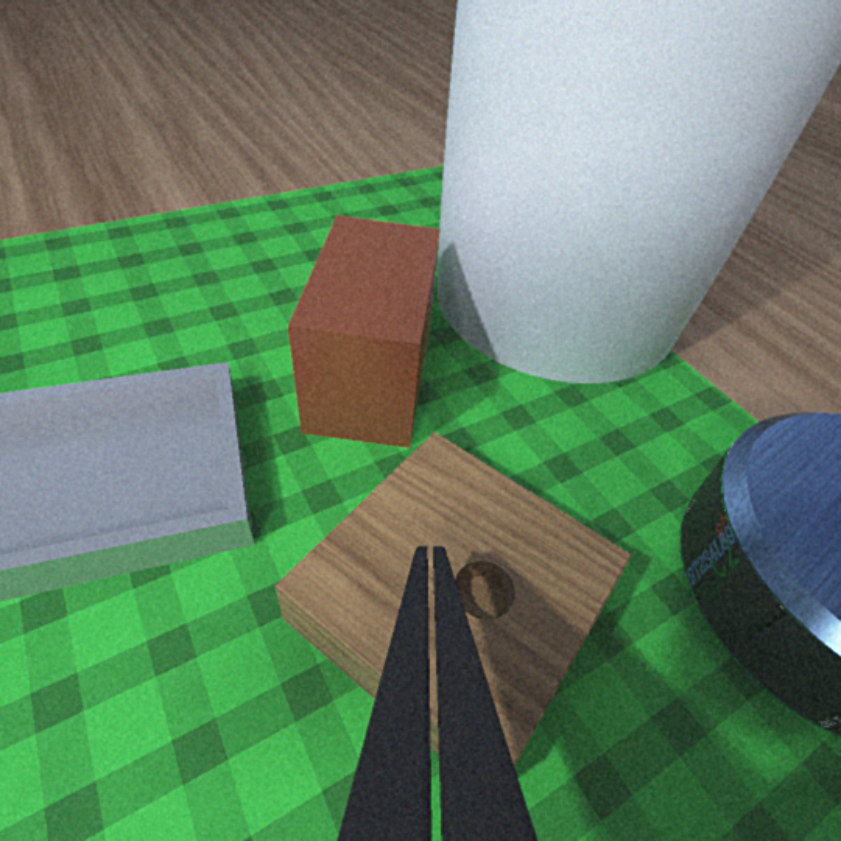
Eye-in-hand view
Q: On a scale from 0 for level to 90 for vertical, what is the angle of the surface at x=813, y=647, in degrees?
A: 89
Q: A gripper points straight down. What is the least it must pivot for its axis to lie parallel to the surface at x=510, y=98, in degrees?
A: 1
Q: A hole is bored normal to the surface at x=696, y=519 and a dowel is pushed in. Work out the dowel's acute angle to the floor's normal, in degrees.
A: 90
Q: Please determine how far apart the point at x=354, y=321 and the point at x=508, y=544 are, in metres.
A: 0.073
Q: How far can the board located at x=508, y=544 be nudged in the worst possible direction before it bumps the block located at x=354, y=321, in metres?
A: 0.011
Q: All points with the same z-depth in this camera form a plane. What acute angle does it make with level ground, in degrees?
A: 42
